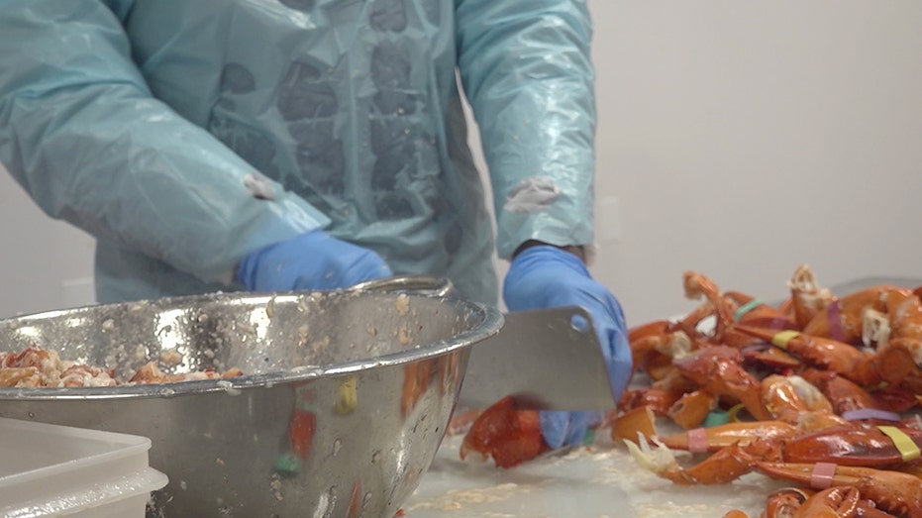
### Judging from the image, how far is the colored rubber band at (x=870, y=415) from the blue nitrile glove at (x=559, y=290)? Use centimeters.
29.9

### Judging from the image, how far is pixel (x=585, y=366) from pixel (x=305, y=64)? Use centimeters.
49.8

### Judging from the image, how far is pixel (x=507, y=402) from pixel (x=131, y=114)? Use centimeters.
47.4

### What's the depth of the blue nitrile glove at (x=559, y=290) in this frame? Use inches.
60.8

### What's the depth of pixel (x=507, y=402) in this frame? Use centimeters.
145.0

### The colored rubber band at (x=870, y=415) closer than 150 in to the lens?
Yes

